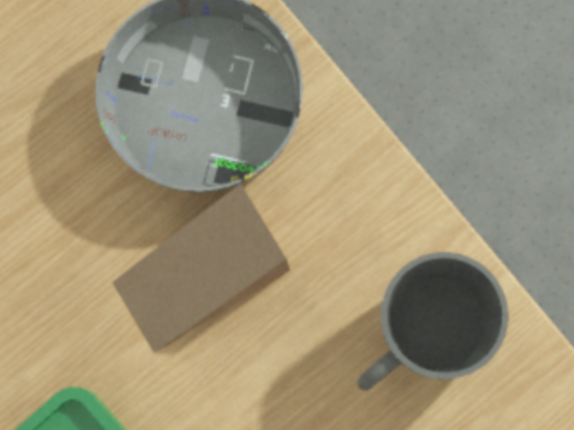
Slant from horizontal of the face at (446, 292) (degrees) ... 0
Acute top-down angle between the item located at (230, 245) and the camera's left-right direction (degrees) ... 31
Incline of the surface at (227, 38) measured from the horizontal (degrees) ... 0
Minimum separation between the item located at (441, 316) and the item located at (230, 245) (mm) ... 61
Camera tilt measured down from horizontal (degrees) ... 80
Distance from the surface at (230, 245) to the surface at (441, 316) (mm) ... 140
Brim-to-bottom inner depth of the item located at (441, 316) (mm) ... 55
